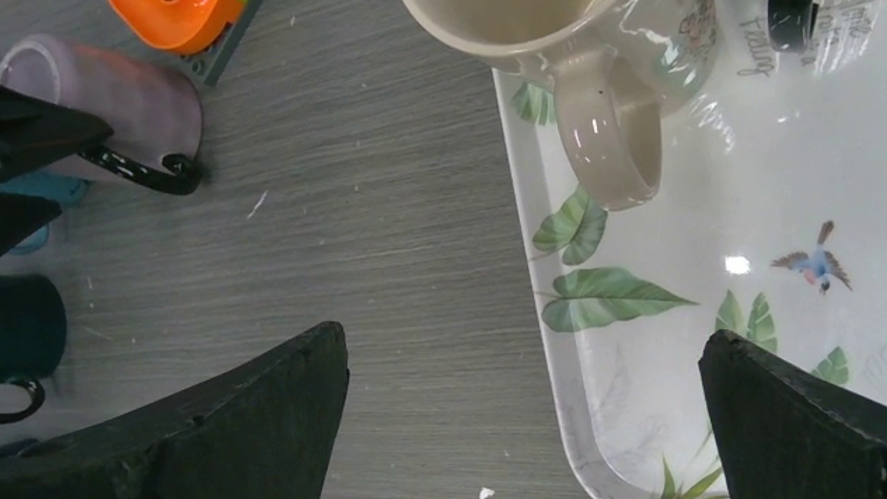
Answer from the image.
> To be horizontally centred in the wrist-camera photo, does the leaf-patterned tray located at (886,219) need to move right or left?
Left.
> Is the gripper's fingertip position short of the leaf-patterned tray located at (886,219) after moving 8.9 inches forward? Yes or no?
No.
